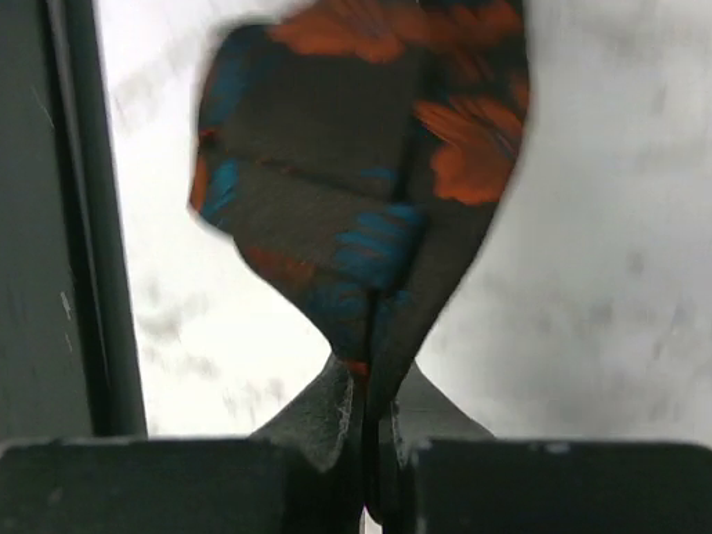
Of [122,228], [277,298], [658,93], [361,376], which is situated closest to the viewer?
[361,376]

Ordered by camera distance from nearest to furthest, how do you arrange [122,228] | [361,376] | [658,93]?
1. [361,376]
2. [658,93]
3. [122,228]

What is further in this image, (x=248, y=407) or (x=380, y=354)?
(x=248, y=407)

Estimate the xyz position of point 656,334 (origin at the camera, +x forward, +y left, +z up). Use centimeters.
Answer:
(27.3, -15.6, -3.5)

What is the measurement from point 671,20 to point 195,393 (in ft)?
1.098

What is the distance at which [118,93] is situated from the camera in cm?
33.3

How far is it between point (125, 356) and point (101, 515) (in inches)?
13.63

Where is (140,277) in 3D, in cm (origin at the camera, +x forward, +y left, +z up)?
(34.2, 13.4, -0.6)

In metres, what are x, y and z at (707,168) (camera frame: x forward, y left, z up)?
(0.260, -0.175, 0.049)

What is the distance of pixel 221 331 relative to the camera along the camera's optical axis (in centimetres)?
33.2

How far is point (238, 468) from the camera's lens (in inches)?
1.34

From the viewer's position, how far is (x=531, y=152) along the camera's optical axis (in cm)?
27.9

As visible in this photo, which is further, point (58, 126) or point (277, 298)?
point (58, 126)

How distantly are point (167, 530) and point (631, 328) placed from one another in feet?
0.949

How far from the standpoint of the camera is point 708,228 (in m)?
0.262

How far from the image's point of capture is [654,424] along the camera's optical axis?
277 mm

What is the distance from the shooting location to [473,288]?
11.55 inches

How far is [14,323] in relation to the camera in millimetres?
362

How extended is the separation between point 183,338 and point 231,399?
0.048m

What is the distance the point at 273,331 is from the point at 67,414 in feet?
0.513

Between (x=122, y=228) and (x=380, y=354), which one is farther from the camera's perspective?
(x=122, y=228)

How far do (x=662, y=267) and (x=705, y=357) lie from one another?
0.169 ft

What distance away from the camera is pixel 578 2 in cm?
26.7
